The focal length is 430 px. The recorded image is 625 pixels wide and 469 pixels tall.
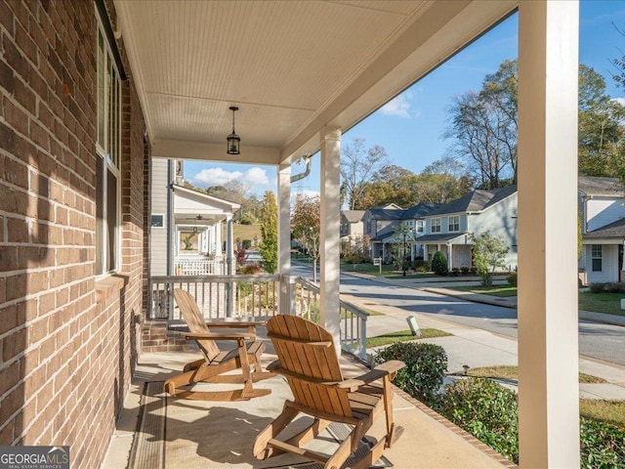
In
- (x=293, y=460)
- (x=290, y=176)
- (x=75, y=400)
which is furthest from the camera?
(x=290, y=176)

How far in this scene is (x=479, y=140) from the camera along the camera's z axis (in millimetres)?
13117

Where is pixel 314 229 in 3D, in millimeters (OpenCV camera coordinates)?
(107, -236, 18953)

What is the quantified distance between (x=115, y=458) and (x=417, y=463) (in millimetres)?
1786

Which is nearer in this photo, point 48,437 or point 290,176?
point 48,437

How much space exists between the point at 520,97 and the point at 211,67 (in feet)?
9.28

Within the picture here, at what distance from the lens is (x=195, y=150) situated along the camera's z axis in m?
6.78

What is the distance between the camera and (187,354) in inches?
205

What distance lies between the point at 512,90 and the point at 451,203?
15.5 metres

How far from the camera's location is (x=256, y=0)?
9.37 ft

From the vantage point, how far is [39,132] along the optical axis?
126cm

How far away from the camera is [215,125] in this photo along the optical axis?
5.78 meters

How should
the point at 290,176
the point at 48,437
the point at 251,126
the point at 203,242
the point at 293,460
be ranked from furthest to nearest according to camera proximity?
the point at 203,242 → the point at 290,176 → the point at 251,126 → the point at 293,460 → the point at 48,437

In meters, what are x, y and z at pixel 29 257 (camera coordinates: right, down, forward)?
(-0.77, 0.06, 1.18)

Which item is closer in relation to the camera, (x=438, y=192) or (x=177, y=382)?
(x=177, y=382)

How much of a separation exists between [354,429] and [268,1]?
8.96 feet

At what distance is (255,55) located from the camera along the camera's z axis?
12.1 ft

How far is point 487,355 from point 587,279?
3543 mm

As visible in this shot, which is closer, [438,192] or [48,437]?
[48,437]

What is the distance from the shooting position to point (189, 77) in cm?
418

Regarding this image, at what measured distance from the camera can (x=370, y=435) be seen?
116 inches

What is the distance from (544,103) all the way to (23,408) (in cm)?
219

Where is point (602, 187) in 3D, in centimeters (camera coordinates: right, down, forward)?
(289, -47, 432)
